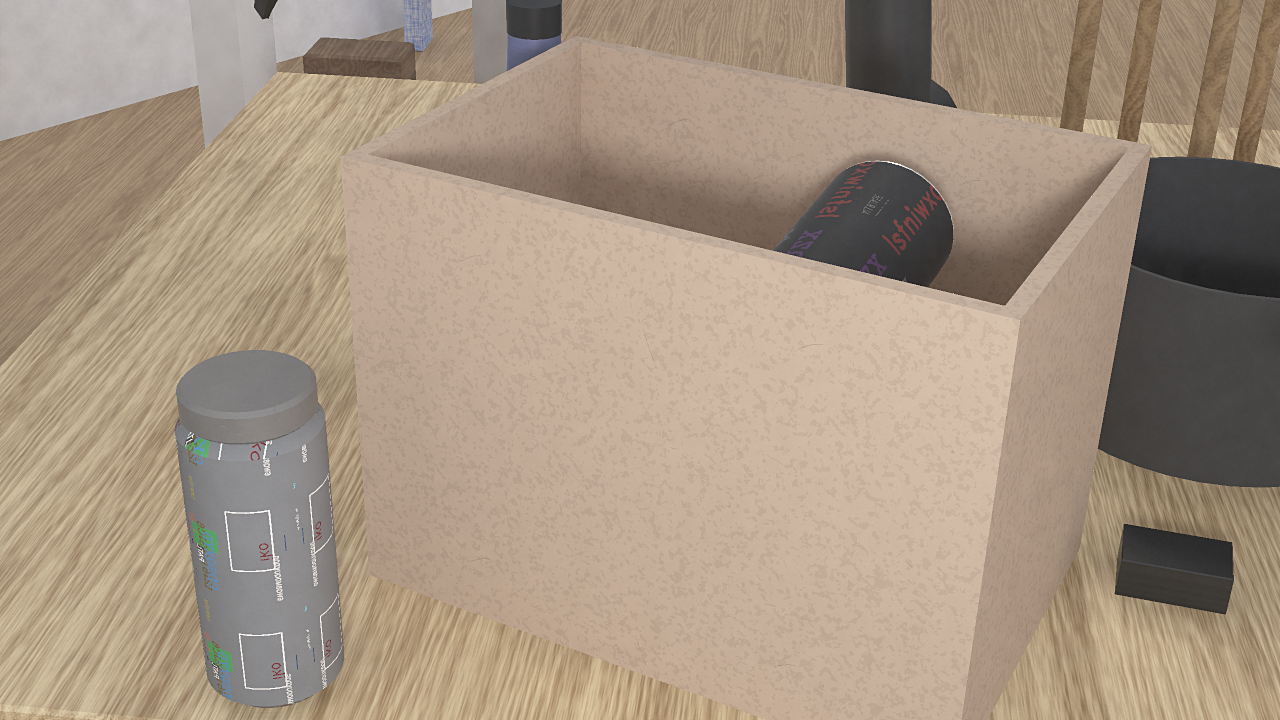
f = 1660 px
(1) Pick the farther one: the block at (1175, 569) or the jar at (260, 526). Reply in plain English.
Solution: The block sits farther back.
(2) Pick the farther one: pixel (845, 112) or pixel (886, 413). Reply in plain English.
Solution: Pixel (845, 112) sits farther back.
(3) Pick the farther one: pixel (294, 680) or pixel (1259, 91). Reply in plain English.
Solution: Pixel (1259, 91) sits farther back.
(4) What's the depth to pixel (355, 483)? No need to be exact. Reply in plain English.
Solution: Roughly 890 mm from the viewpoint.
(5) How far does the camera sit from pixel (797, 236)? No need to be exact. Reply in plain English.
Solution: It's about 724 mm away.
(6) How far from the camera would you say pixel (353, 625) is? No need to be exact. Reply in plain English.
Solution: I'd say 783 mm.
